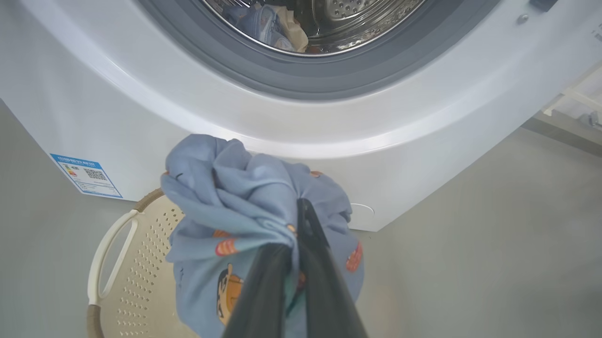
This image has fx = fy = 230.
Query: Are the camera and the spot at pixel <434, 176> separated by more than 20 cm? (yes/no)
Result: Yes.
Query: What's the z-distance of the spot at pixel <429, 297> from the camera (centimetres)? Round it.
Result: ~47 cm.
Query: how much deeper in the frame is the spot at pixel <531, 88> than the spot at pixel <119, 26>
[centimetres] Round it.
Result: ~4 cm.
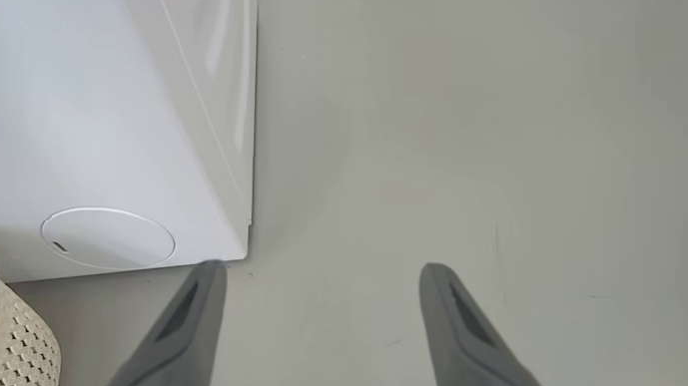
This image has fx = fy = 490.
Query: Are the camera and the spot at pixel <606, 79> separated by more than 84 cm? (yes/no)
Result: No.
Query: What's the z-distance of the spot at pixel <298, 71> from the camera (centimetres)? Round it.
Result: ~61 cm.
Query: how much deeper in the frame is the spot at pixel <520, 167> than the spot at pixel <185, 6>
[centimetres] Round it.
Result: ~17 cm.
